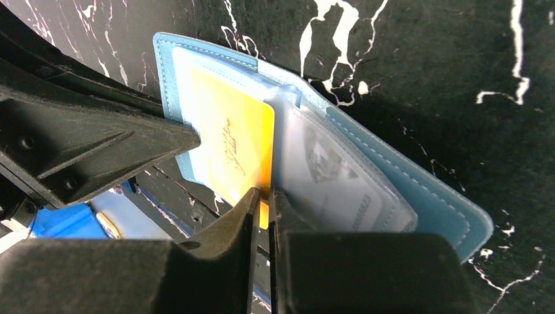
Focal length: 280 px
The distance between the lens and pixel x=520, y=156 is 7.9cm.
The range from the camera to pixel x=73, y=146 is 14.4cm.
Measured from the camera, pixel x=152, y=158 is 16.2cm away.
